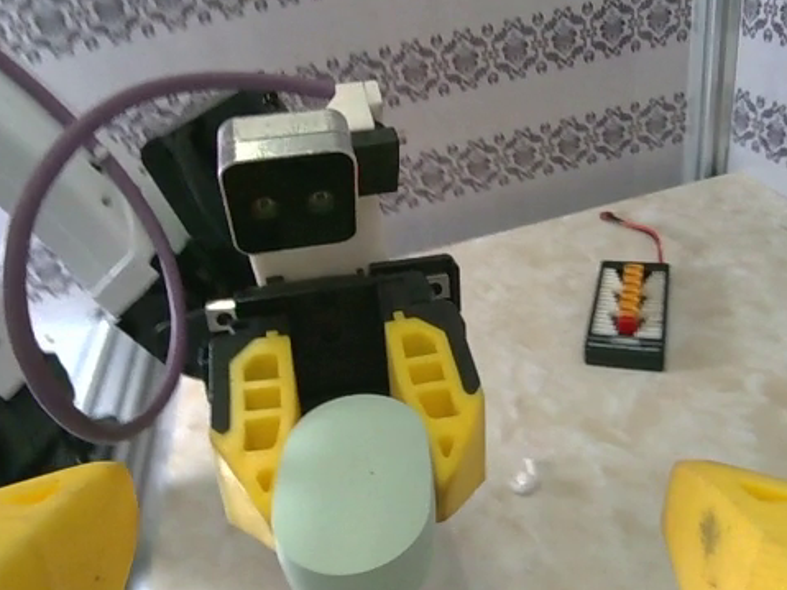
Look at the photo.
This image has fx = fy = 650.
Q: Relative to the hand, does the whitish earbud near x=526, y=477 fall on the left or right?
A: Right.
Q: Which way is the case near x=355, y=508 from the fingertips, left or right, and how far?
A: Left 0.4 inches.
Q: tell me up or down in the wrist image to point at the case near x=355, y=508
A: Down.
